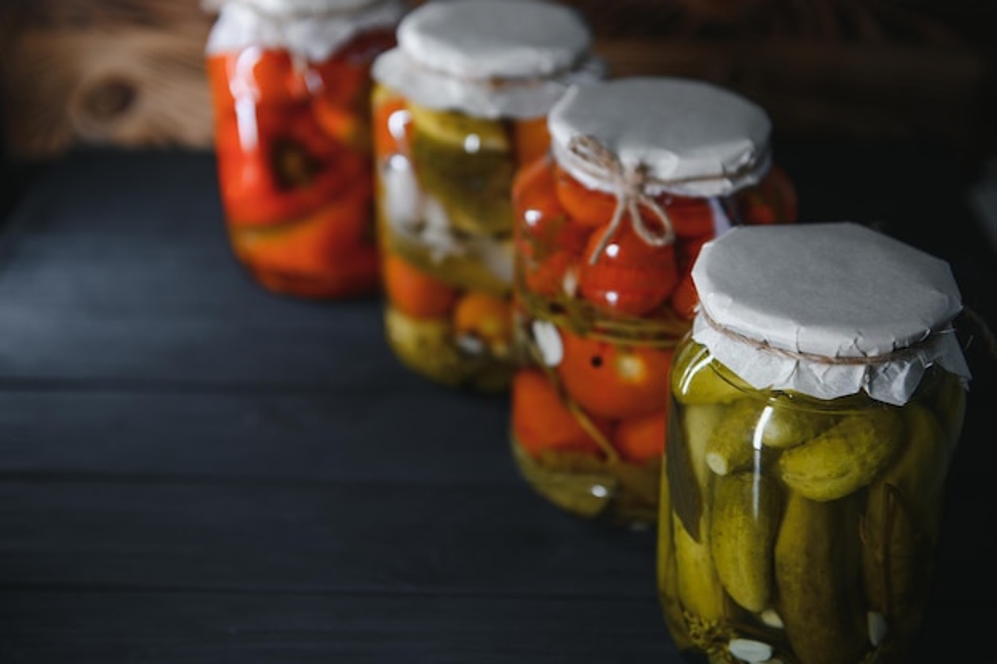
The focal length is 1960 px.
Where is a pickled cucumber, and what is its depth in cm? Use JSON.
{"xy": [905, 523], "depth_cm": 68.5}
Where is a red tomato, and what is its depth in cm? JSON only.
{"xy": [615, 376], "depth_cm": 77.3}
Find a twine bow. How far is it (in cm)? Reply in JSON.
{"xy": [623, 191], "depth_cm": 74.7}
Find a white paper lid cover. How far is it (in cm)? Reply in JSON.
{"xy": [827, 311], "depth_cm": 66.4}
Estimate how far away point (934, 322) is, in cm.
66.3
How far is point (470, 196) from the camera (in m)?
0.845
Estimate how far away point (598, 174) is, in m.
0.754
